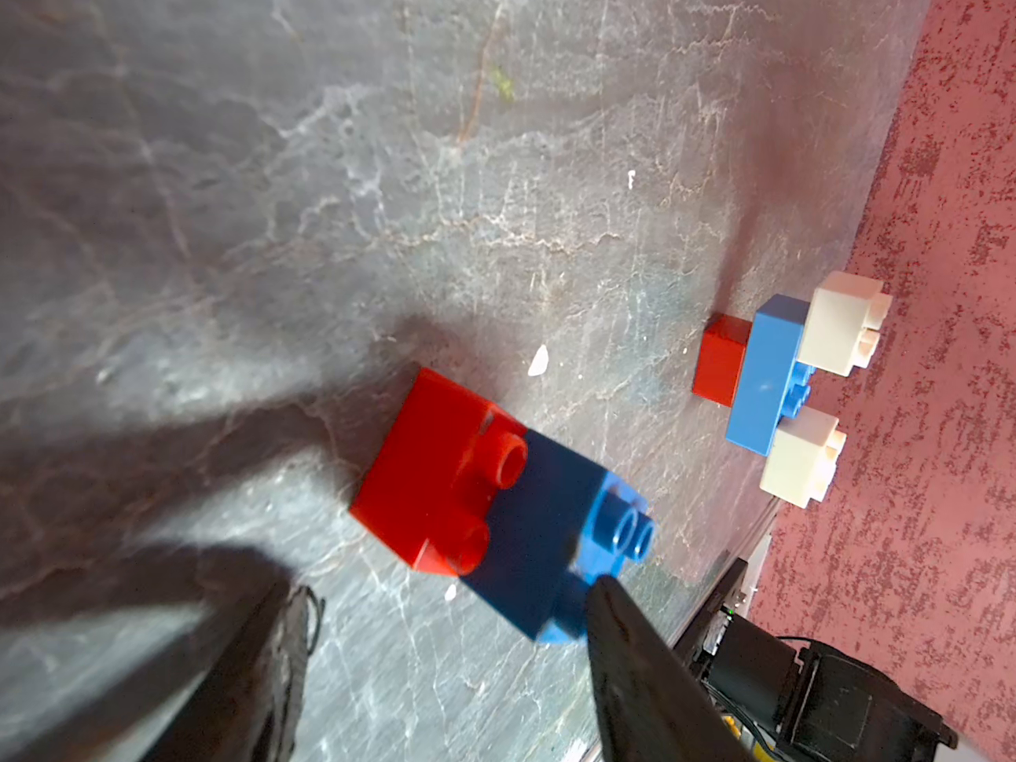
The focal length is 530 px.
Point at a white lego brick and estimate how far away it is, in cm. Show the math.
Location: (850, 302)
Edges: (828, 370), (859, 276)
Apparent span = √((859 − 828)² + (370 − 276)²) = 99 px
Actual span ≈ 3.9 cm
Distance from the camera = focal length × actual span / apparent span = 530 × 3.9 / 99 = 20.9 cm
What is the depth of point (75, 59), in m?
0.06
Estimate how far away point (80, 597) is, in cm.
7.2
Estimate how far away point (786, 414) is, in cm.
24.1
